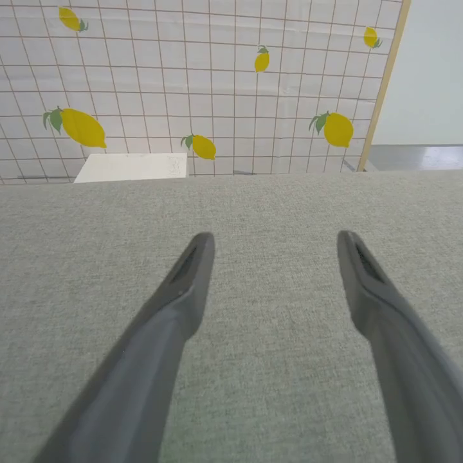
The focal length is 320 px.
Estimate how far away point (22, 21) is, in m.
0.555
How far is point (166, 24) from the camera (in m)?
0.602
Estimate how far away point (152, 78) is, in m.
0.656
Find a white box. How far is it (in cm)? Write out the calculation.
Position in the image: (132, 168)
Endpoints: (81, 168), (186, 163)
Size in pixels = sqrt((186 - 81)**2 + (168 - 163)**2) = 105 px
Real size ~ 22.5 cm
Depth = focal length * real size / size in pixels = 320 * 22.5 / 105 = 68.6 cm
